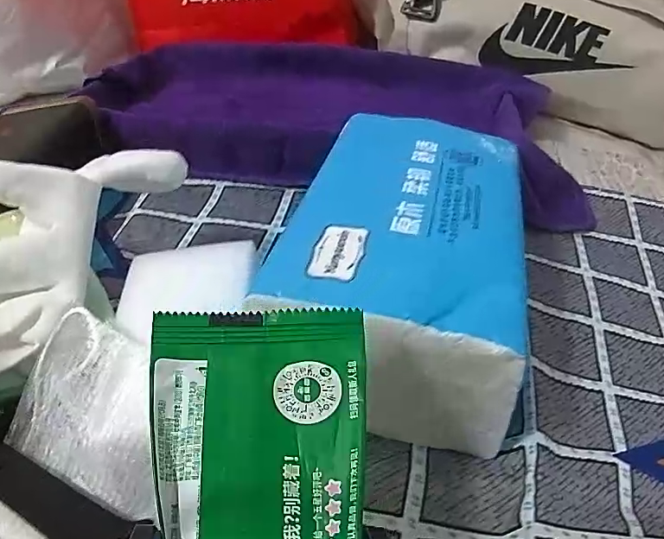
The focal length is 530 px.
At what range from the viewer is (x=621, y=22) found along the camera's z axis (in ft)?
1.30

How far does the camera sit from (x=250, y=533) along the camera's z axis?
10.0 centimetres

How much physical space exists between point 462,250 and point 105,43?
50.4 cm

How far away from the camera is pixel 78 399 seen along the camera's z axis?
15.4 cm

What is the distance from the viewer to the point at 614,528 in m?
0.14

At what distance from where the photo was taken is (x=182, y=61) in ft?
1.59

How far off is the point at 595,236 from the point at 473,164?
0.12m

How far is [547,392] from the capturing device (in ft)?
0.64

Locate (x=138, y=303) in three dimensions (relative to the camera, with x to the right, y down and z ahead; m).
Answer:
(-0.068, 0.011, 0.181)

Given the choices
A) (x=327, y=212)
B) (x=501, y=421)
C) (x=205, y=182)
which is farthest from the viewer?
(x=205, y=182)

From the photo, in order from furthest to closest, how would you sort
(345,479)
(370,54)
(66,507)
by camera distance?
1. (370,54)
2. (66,507)
3. (345,479)

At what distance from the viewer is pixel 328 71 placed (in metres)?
0.46

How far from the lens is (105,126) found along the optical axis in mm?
314

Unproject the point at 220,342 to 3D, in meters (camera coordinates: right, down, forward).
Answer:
(-0.027, 0.017, 0.125)

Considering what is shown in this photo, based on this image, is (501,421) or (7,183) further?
(7,183)

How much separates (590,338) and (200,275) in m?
0.17

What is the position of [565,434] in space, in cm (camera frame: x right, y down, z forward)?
(9.0, 5.7, 18.0)

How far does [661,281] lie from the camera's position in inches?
10.39

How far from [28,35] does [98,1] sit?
89 mm

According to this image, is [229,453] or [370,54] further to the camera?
[370,54]

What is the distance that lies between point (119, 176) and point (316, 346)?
129mm

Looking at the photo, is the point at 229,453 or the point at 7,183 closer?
the point at 229,453

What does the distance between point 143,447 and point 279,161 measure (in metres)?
0.20
